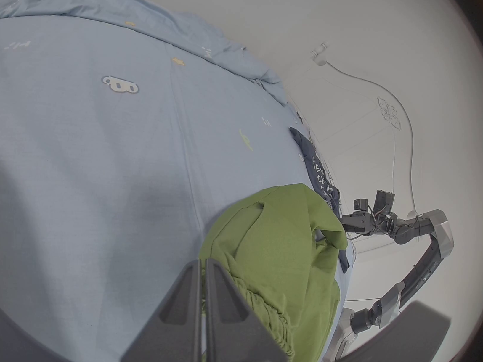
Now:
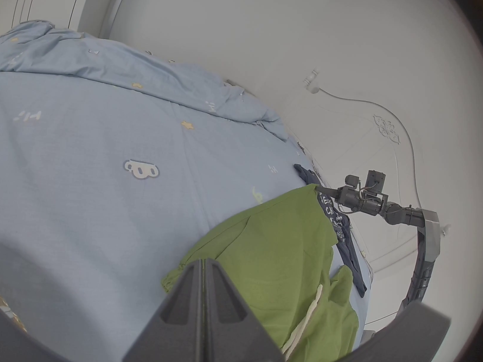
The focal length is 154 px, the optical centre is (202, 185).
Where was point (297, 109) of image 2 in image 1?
[301, 79]
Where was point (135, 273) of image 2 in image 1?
[90, 172]
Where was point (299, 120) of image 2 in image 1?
[301, 90]
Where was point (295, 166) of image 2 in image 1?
[290, 129]
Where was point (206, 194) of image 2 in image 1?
[188, 118]
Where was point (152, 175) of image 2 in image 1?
[130, 91]
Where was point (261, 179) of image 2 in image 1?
[252, 125]
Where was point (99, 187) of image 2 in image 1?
[72, 93]
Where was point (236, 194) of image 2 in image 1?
[221, 128]
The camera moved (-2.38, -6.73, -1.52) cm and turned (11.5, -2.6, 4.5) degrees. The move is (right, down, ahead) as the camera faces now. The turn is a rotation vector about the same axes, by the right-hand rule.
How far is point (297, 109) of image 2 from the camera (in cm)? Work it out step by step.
Same point in image 1: (301, 79)
Lens distortion: too large to triangulate
Depth by eye ≈ 103.5 cm
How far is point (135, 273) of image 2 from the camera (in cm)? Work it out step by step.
Same point in image 1: (90, 172)
Lens distortion: too large to triangulate
Depth by eye ≈ 13.2 cm
